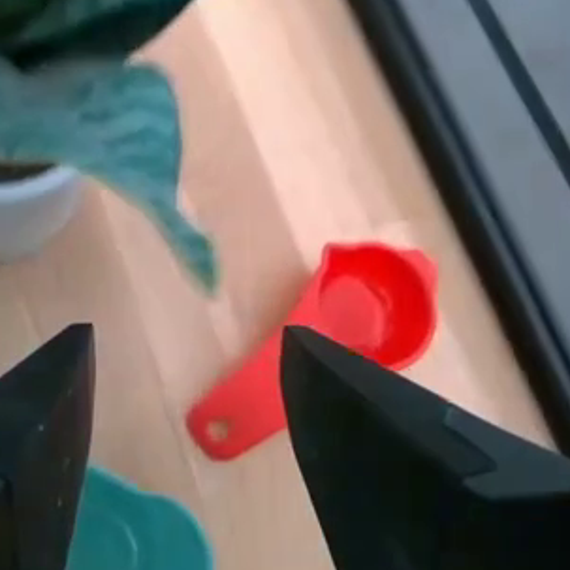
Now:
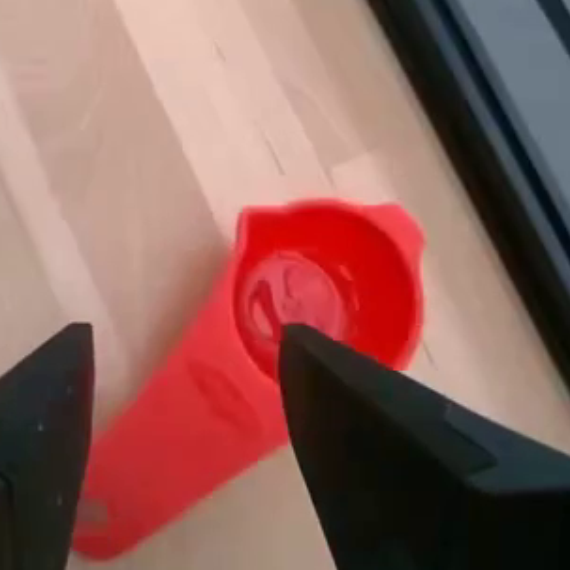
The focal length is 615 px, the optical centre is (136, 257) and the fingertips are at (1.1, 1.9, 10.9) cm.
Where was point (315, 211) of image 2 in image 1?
[370, 249]
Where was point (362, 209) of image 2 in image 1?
[399, 251]
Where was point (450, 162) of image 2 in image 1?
[457, 234]
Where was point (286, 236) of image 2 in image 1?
[352, 264]
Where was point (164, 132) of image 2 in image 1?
[270, 195]
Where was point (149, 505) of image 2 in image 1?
[257, 423]
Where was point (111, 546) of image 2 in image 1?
[229, 450]
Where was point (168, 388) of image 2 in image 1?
[267, 356]
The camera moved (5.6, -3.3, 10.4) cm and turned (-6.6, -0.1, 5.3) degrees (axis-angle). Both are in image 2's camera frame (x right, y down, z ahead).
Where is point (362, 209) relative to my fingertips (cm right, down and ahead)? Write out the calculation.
Match in image 1: (399, 251)
Lens distortion: small
Corrected for the turn = (399, 251) rotated by (6.6, 0.1, -5.3) degrees = (398, 155)
Shift in y = 155 - 209 = -54 px
Pixels from centre = 155 - 257 = -102 px
Depth = (focal length * move down - pixels from centre * move ahead) / shift = (615 * (-3.3) - (-102) * 10.4) / (-54) = (-2029.5 - (-1060.8)) / (-54) = -968.7 / (-54) = 17.9 cm
Right of the camera = (x - centre x) * depth / focal length = (362 - 136) * 17.9 / 615 = 6.6 cm
Down from the camera = (y - centre y) * depth / focal length = (209 - 257) * 17.9 / 615 = -1.4 cm
From the fingertips = (right, down, depth) - fingertips = (6.6, -1.4, 17.9) - (1.1, 1.9, 10.9) = (5.5, -3.3, 7.0) cm
Between the fingers? no
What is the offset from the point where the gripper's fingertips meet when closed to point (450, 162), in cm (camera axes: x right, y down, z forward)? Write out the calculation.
Match in image 1: (457, 234)
Lens distortion: small
Corrected for the turn = (457, 234) rotated by (6.6, 0.1, -5.3) degrees = (456, 132)
Shift in y = 132 - 162 = -30 px
Pixels from centre = 132 - 257 = -125 px
Depth = (focal length * move down - pixels from centre * move ahead) / shift = (615 * (-3.3) - (-125) * 10.4) / (-30) = (-2029.5 - (-1300)) / (-30) = -729.5 / (-30) = 24.3 cm
Right of the camera = (x - centre x) * depth / focal length = (450 - 136) * 24.3 / 615 = 12.4 cm
Down from the camera = (y - centre y) * depth / focal length = (162 - 257) * 24.3 / 615 = -3.8 cm
From the fingertips = (right, down, depth) - fingertips = (12.4, -3.8, 24.3) - (1.1, 1.9, 10.9) = (11.3, -5.7, 13.4) cm
Between the fingers? no
